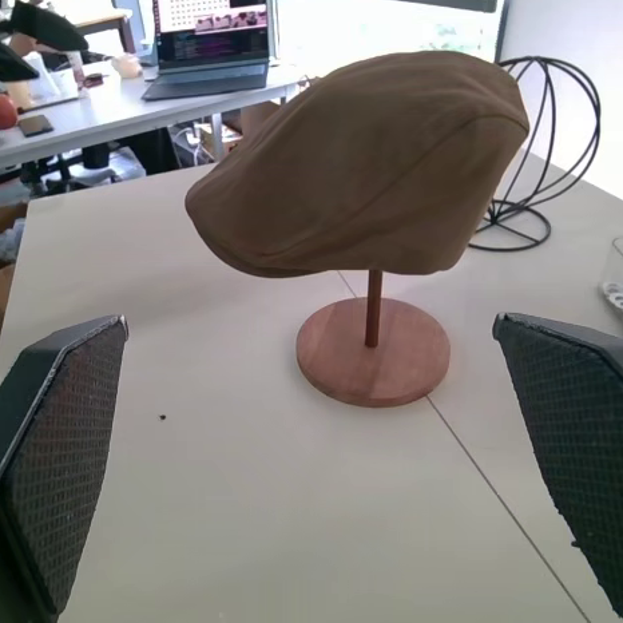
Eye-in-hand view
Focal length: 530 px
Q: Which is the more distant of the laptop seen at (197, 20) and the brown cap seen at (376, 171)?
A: The laptop
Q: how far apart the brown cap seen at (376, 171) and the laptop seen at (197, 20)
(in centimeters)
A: About 128.5 cm
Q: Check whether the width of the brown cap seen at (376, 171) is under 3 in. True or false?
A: False
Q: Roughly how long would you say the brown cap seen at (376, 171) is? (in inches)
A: About 7.8 in
